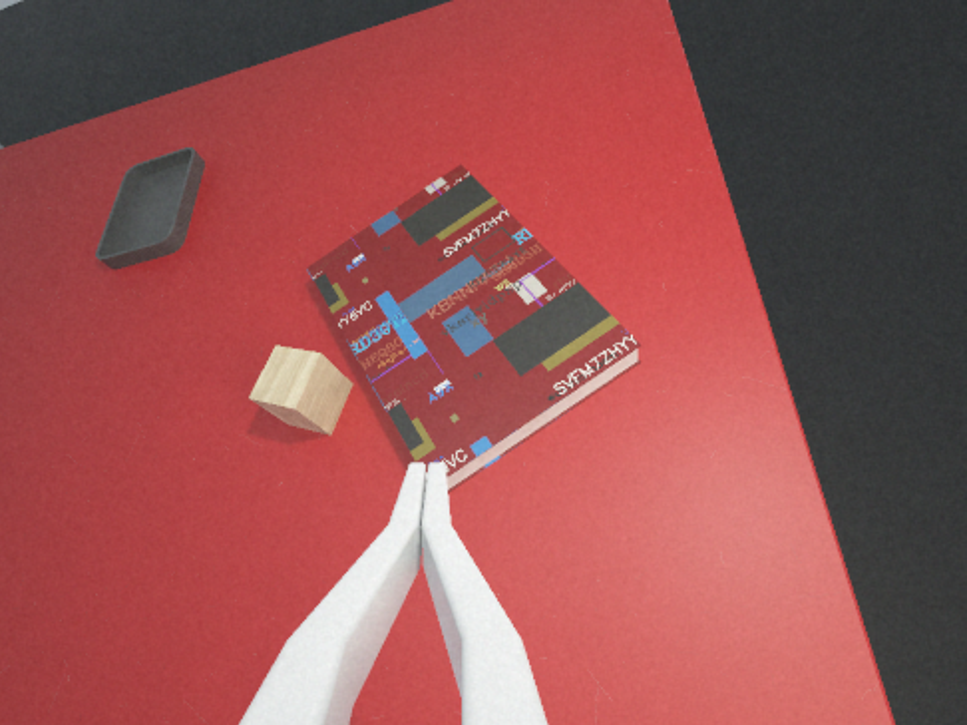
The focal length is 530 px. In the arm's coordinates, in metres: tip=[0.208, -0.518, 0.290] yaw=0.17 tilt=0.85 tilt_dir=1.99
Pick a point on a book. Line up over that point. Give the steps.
Book: at (468, 325)
Where the gripper would land if it went straight down: (545, 581)
Gap right in the image: about -0.039 m
Gap up in the image: about 0.177 m
Image right, in the arm's axes = (cos(yaw), sin(yaw)) = (cos(0.17), sin(0.17)) = (0.986, 0.169)
Image up, in the arm's axes = (-sin(yaw), cos(yaw)) = (-0.169, 0.986)
Move = gap right * image right + gap up * image up = -0.039 * (0.986, 0.169) + 0.177 * (-0.169, 0.986) = (-0.068, 0.168) m
Target = tip + move = (0.208, -0.518) + (-0.068, 0.168) = (0.140, -0.350) m
Length of the move = sqrt((-0.068)^2 + 0.168^2) = 0.181 m
Lined up before the move (within 0.02 m)? 0.181 >= 0.02, so no
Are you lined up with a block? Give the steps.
Block: at (301, 389)
Where the gripper would land if it went straight down: (545, 581)
Gap right in the image: about -0.155 m
Gap up in the image: about 0.129 m
Image right, in the arm's axes = (cos(yaw), sin(yaw)) = (cos(0.17), sin(0.17)) = (0.986, 0.169)
Image up, in the arm's axes = (-sin(yaw), cos(yaw)) = (-0.169, 0.986)
Move = gap right * image right + gap up * image up = -0.155 * (0.986, 0.169) + 0.129 * (-0.169, 0.986) = (-0.175, 0.101) m
Target = tip + move = (0.208, -0.518) + (-0.175, 0.101) = (0.033, -0.417) m
Length of the move = sqrt((-0.175)^2 + 0.101^2) = 0.202 m
Lined up (within 0.02 m)? 0.202 >= 0.02, so no
